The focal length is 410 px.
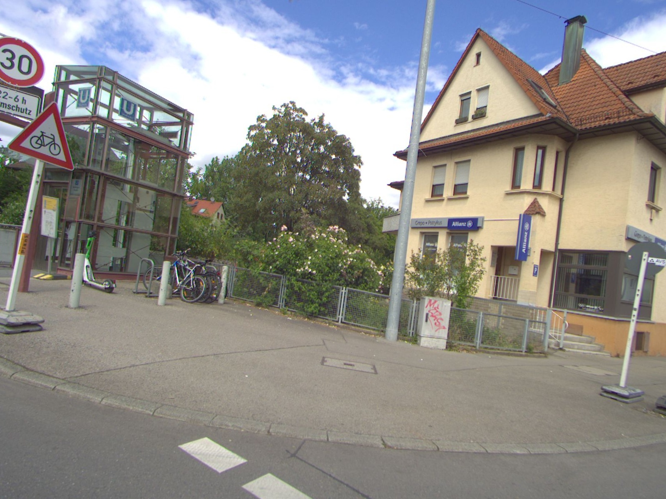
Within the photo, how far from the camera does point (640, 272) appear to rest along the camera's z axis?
716 cm

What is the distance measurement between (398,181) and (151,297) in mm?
20776

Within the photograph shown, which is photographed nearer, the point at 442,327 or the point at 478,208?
the point at 442,327

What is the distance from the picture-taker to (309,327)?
9.07m

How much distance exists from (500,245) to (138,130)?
42.0 feet

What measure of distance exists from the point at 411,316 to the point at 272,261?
3835 millimetres

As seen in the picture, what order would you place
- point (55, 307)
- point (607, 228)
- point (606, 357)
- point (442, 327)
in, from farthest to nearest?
point (607, 228) > point (606, 357) > point (442, 327) > point (55, 307)

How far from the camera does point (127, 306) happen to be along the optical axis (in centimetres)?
756

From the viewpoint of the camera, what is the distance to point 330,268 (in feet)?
33.3

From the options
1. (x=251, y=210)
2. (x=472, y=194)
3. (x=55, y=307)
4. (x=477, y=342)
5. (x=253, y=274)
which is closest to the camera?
(x=55, y=307)

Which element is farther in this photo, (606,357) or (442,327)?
(606,357)

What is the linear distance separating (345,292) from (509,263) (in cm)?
989

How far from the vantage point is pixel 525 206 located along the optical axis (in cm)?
1502

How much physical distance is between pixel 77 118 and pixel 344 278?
7.47 m

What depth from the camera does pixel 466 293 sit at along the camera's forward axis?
10.1 meters

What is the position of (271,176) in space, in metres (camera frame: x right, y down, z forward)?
(-5.57, -6.28, 37.26)

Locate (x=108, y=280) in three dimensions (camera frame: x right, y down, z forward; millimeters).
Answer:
(-4630, 616, 8535)

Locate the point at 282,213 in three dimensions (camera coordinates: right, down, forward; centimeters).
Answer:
(-438, -299, 3551)

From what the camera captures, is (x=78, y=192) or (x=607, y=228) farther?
(x=607, y=228)

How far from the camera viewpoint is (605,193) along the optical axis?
14213 mm

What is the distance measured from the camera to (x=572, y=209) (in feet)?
49.5

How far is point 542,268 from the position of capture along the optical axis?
15.7 metres

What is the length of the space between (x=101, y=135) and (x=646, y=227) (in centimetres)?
1801
